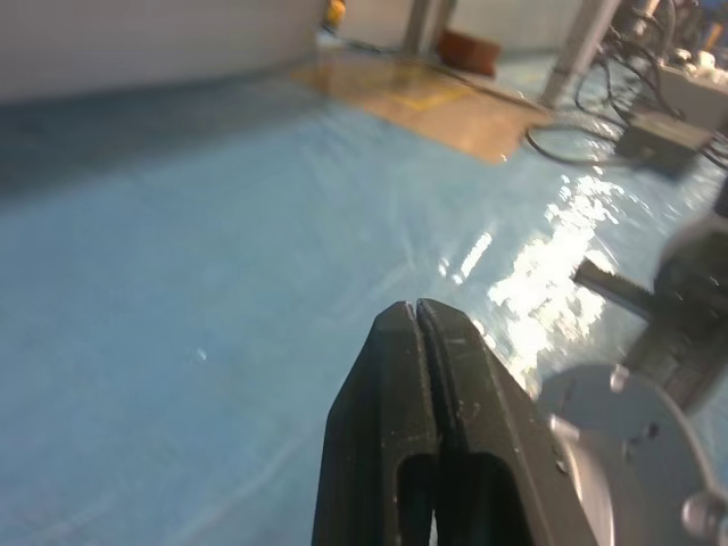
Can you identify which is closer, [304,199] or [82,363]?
[82,363]

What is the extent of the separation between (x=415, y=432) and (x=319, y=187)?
1.257 ft

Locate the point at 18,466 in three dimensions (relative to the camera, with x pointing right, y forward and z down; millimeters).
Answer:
(-137, 173, 75)

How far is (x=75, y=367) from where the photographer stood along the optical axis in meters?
0.214

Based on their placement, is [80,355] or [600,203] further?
[600,203]

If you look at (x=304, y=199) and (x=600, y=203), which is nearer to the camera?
(x=304, y=199)

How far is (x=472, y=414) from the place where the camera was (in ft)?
0.206

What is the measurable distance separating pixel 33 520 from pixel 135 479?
0.111ft

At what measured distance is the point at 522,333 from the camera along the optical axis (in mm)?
303

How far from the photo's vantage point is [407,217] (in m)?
0.406

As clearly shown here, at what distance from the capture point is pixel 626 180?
60.4 cm

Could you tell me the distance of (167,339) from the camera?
23.9 centimetres

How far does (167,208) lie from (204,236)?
1.90 inches

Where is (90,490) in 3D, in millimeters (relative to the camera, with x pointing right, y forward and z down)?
(-108, 172, 83)

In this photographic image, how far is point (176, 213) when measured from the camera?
0.342 metres

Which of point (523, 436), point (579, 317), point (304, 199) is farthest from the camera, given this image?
point (304, 199)

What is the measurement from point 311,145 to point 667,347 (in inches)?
16.15

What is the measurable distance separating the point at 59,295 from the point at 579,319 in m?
0.340

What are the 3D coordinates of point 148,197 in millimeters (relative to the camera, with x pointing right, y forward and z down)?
(-174, 352, -63)

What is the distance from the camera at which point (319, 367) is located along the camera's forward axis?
9.62 inches

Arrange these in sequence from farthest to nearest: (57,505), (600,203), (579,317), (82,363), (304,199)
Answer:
(600,203), (304,199), (579,317), (82,363), (57,505)

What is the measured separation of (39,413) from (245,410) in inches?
3.44

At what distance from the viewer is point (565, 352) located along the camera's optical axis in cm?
29.6
